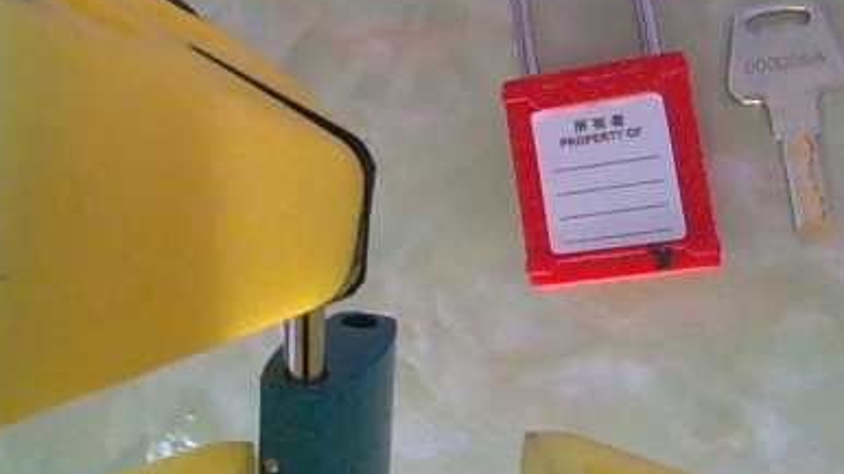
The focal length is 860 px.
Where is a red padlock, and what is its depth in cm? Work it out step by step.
Pixel: (608, 149)
Opposite edges: (503, 102), (690, 76)
Apparent size = sqrt((690 - 503)^2 + (102 - 76)^2) = 189 px
True size: about 3.8 cm
Depth = focal length * true size / apparent size = 860 * 3.8 / 189 = 17.3 cm
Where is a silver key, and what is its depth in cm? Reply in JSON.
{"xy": [788, 62], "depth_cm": 18.5}
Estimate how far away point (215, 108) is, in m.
0.072
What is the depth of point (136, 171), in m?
0.068
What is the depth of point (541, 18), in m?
0.204
